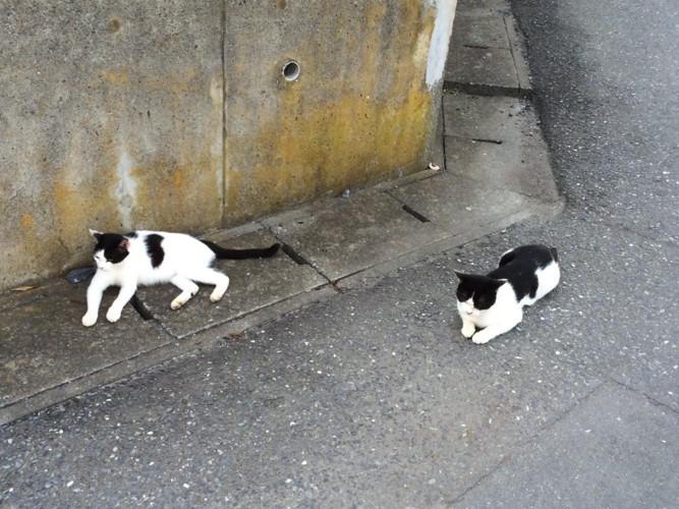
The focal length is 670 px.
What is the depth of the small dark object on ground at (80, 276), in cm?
377.7
